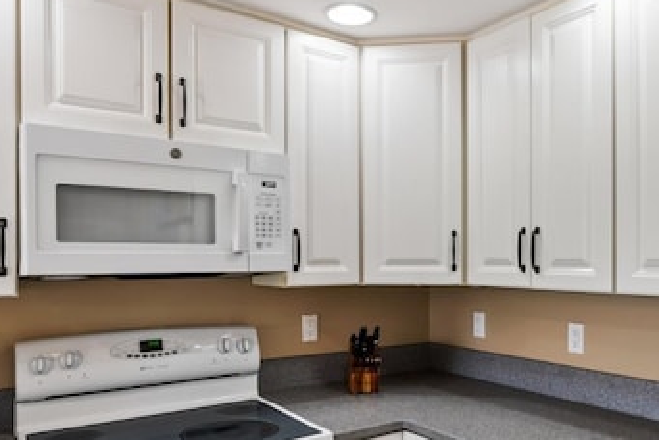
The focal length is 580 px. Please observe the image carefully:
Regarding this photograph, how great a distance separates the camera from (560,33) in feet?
5.99

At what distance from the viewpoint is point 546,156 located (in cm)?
184

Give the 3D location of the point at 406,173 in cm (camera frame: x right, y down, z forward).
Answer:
(31, -18, 224)

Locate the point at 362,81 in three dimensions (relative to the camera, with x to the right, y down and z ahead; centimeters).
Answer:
(14, -54, 231)

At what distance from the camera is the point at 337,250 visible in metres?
2.20

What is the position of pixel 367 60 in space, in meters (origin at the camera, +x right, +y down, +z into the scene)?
(0.16, -0.62, 2.31)

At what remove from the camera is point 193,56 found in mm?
1993

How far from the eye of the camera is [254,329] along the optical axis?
88.6 inches

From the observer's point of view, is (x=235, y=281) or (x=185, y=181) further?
(x=235, y=281)

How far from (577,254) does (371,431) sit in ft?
2.85

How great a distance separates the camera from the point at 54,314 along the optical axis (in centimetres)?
202

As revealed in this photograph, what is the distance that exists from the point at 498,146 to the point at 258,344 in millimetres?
1168

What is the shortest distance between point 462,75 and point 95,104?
126cm

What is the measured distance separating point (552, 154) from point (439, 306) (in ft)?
3.61

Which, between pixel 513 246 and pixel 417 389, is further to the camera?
pixel 417 389

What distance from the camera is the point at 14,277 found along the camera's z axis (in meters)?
1.71

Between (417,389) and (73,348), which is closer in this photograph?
(73,348)

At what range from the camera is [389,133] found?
2.27m

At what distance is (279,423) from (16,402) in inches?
30.2

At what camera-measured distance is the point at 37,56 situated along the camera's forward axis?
1.78m

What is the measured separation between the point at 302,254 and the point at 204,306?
44 cm
